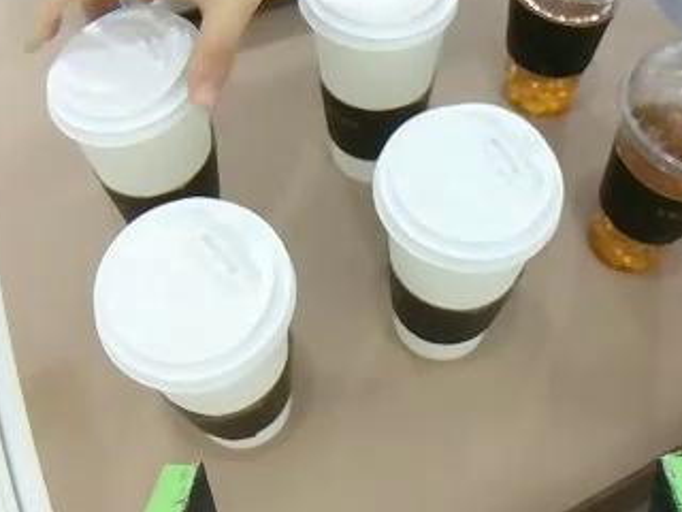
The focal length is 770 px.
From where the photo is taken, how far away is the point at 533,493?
1.434 feet

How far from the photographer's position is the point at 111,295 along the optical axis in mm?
324

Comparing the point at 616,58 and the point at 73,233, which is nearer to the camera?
the point at 73,233

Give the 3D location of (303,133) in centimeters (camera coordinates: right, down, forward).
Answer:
(-2.9, -9.1, 56.8)

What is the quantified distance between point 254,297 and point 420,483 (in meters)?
0.190

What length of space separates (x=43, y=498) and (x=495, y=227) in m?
0.456

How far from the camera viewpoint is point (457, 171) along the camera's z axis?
34.8cm

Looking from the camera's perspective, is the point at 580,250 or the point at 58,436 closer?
the point at 58,436

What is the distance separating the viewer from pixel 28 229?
53.5 cm

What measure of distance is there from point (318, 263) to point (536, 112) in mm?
207

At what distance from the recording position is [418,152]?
355 mm

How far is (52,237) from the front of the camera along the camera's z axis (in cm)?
53.1

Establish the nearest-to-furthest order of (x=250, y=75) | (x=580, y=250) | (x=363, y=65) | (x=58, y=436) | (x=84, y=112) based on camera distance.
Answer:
1. (x=84, y=112)
2. (x=363, y=65)
3. (x=58, y=436)
4. (x=580, y=250)
5. (x=250, y=75)

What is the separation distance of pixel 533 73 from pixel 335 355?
24.4 cm

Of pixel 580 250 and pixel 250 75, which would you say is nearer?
pixel 580 250

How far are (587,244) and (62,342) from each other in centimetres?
36.5

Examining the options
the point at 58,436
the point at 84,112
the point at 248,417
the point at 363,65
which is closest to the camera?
the point at 84,112

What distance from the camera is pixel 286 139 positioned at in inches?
22.28

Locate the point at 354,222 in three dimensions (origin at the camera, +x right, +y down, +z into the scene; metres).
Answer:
(0.009, -0.023, 0.531)

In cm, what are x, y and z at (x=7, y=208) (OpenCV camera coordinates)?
(-25.2, -3.6, 54.5)

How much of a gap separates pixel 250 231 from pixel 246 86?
28.8 cm

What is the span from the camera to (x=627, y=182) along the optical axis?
16.87 inches

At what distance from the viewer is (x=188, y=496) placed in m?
0.124
